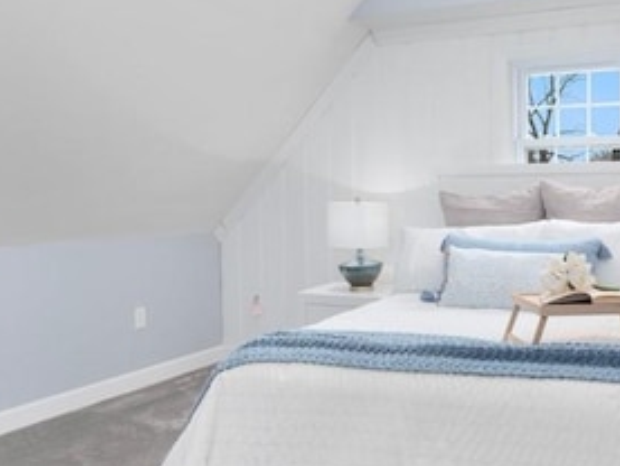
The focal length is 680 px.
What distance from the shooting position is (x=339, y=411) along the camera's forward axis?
5.82ft

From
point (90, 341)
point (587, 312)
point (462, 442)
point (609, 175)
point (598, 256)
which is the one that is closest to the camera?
point (462, 442)

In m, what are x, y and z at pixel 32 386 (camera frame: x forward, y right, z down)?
(3.51, -1.26, 0.71)

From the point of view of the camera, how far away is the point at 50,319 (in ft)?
11.8

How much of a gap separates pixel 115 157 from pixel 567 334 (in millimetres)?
2269

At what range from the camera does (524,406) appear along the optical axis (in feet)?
5.01

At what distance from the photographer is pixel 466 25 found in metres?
3.60

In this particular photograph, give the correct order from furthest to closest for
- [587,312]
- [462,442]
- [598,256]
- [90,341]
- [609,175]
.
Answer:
[90,341], [609,175], [598,256], [587,312], [462,442]

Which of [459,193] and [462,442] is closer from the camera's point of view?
[462,442]

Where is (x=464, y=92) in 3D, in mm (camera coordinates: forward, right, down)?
(3641, 860, -776)

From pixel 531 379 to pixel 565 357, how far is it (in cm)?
13

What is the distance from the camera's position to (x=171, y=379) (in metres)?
4.13

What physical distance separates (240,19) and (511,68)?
1.43 m

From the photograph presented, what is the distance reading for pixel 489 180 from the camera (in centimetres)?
352

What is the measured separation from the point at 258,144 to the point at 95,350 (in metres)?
1.41

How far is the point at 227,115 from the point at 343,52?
0.79 m

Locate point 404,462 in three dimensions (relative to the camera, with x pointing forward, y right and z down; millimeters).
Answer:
(1667, 238, 564)

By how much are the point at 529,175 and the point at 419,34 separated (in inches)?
40.8

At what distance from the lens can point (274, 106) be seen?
3.90 meters

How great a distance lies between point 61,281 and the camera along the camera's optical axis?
3.65 meters

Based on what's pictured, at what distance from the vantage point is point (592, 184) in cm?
321

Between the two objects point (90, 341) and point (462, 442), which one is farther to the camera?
point (90, 341)

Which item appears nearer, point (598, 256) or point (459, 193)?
point (598, 256)
